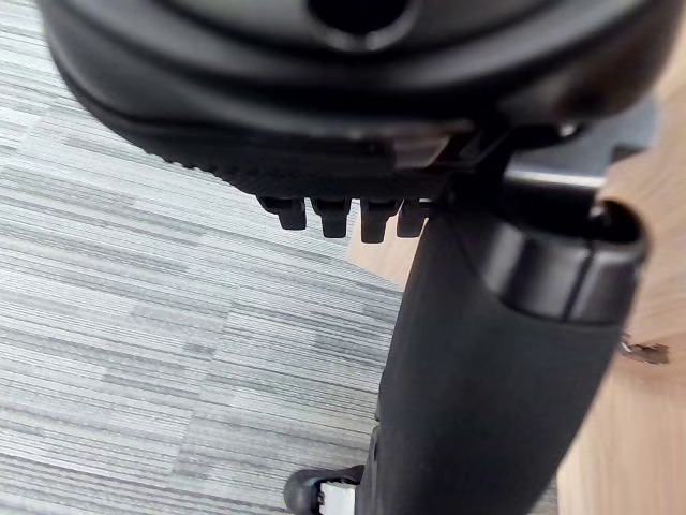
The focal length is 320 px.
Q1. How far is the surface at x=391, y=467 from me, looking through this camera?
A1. 6.4 centimetres

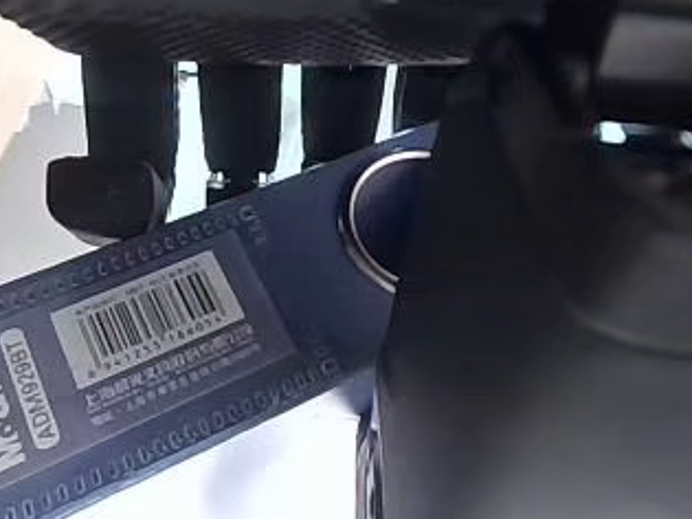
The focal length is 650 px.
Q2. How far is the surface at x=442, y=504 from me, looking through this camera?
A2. 6.3 centimetres

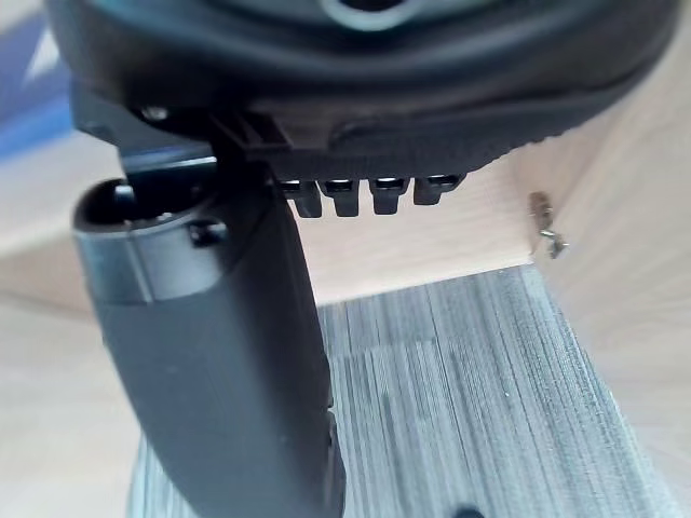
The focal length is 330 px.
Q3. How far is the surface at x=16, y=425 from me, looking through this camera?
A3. 50.7 centimetres

